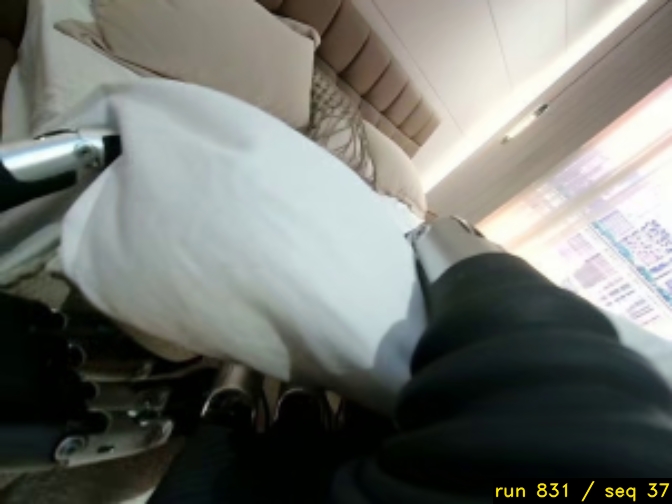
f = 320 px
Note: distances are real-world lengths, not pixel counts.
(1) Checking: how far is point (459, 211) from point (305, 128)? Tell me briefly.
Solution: I'd say 2200 millimetres.
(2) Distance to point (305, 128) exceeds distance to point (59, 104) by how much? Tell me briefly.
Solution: Just about 627 millimetres.
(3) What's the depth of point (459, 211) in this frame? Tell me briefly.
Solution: I'd say 2929 millimetres.
